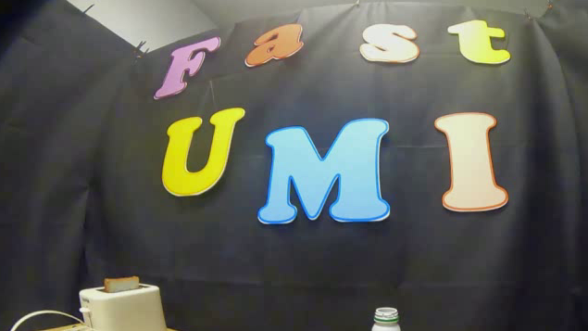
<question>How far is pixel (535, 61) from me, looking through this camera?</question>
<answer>26.2 inches or so.</answer>
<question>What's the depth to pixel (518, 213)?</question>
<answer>About 21.0 inches.</answer>
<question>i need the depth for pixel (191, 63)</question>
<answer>Estimated at 44.0 inches.</answer>
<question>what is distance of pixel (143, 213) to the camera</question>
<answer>Somewhere near 35.5 inches.</answer>
